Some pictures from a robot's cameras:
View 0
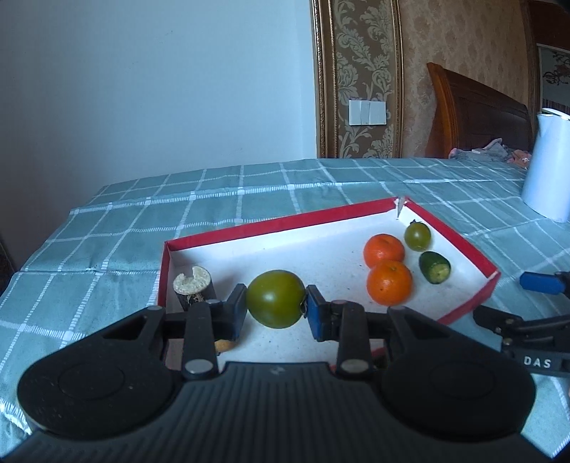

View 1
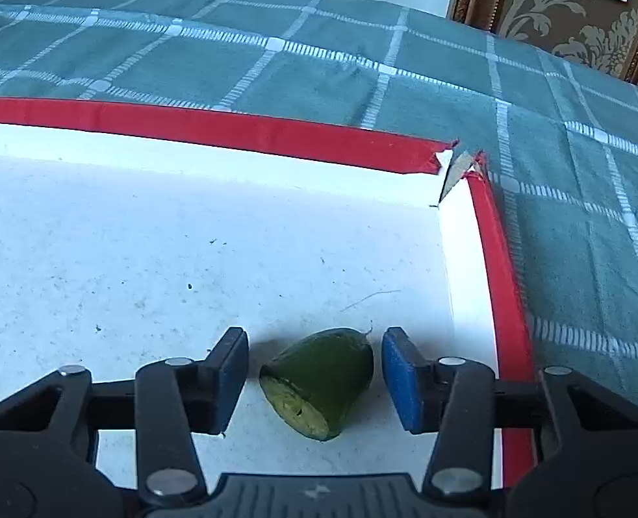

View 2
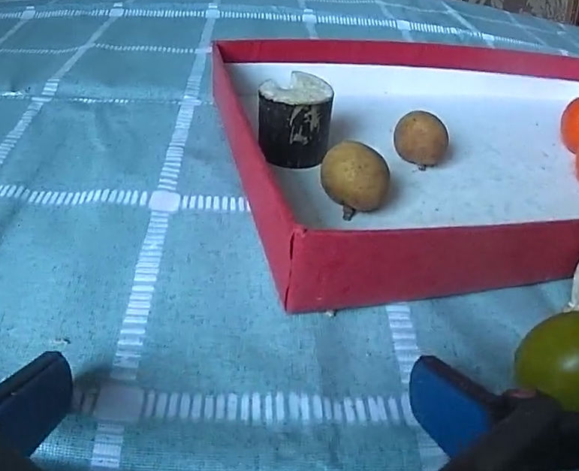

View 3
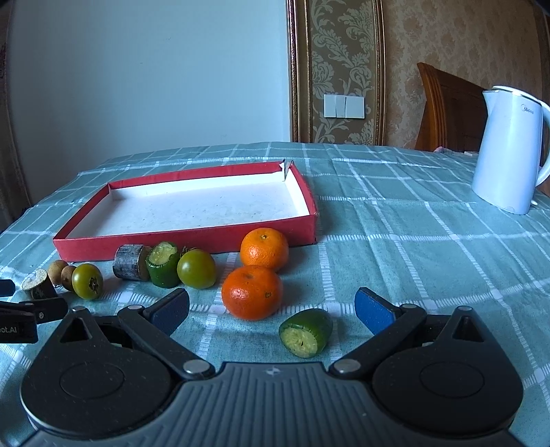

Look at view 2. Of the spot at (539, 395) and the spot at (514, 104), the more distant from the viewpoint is the spot at (514, 104).
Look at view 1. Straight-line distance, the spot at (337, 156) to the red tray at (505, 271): 4 in.
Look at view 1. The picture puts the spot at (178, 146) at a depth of 9 in.
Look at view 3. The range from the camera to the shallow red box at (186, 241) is 10 in.
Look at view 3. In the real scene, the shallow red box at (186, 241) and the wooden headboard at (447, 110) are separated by 48 in, point to point.
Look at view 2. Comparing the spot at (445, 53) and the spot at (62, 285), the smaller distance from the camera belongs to the spot at (62, 285).
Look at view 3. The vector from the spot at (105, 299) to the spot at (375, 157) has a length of 24 in.
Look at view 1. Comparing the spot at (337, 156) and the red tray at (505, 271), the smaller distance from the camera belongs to the red tray at (505, 271).
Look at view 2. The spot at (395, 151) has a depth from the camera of 11 in.
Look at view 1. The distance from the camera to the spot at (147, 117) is 9 in.
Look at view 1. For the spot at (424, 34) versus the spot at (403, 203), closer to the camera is the spot at (403, 203).
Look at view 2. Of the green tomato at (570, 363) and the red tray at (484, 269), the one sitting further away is the red tray.
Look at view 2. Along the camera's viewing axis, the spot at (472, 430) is 4 in out.
